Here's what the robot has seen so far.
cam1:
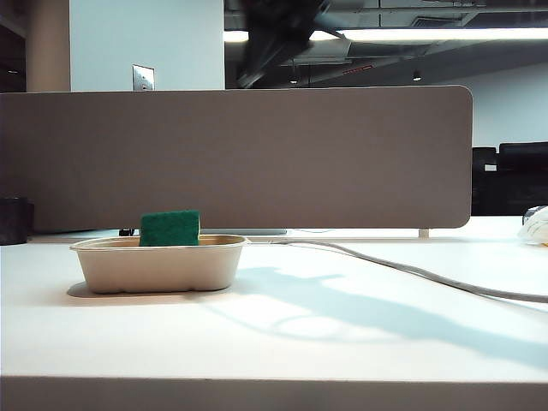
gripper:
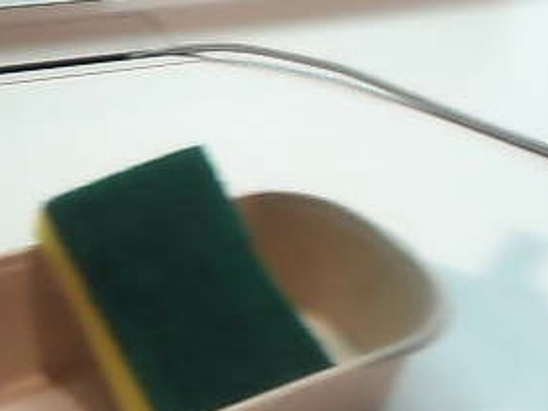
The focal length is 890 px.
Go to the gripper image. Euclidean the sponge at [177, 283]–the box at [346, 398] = 6.8 cm
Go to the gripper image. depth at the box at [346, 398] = 30.1 cm
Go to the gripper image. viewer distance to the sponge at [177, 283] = 30.8 cm
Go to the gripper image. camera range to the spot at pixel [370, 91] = 59.5 cm
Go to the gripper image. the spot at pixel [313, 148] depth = 52.1 cm
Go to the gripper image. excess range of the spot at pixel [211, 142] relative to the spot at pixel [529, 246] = 7.0 cm
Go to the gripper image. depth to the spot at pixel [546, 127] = 56.7 cm
